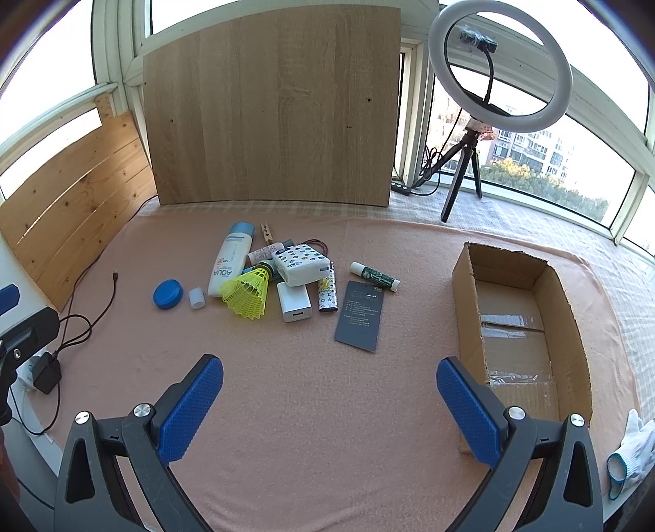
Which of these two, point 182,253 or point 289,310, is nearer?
point 289,310

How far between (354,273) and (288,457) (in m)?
0.249

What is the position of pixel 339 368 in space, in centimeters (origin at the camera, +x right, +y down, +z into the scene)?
(1.2, 9.2, 26.3)

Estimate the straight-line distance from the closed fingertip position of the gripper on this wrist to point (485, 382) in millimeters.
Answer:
156

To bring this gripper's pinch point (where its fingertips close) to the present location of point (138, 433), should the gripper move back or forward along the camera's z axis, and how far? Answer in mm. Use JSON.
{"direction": "back", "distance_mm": 80}

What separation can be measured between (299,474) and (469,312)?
0.247 m

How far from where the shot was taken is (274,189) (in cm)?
47.6

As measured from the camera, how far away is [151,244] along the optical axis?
1.365 feet

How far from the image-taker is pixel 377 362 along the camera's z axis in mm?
266

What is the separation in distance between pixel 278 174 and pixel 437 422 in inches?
18.84

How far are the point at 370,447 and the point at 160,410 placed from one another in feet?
0.682

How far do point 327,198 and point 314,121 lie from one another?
15.6 cm

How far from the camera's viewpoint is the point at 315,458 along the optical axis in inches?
7.81

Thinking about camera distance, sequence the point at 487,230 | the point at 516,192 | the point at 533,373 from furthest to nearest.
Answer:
the point at 516,192, the point at 487,230, the point at 533,373

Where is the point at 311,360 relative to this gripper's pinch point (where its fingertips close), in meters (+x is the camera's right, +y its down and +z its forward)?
(-0.019, 0.048, 0.140)

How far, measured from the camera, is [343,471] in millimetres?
189

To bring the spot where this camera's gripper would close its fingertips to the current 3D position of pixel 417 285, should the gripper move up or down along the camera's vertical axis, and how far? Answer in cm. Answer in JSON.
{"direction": "up", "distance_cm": 3.3}

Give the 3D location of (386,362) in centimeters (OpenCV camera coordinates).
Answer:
(6.4, 8.8, 26.6)

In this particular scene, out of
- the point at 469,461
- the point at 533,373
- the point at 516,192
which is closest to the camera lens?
the point at 469,461

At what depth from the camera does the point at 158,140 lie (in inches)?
16.24

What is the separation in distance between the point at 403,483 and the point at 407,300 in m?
0.224

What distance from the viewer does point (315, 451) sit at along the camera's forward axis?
8.02 inches

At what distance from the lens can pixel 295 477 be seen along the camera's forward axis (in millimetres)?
185

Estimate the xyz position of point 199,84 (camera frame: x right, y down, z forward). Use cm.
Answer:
(-25.7, -39.7, 33.6)

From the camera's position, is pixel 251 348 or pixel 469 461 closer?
pixel 469 461

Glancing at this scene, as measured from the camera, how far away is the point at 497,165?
49.8cm

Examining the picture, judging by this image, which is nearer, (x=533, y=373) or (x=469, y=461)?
(x=469, y=461)
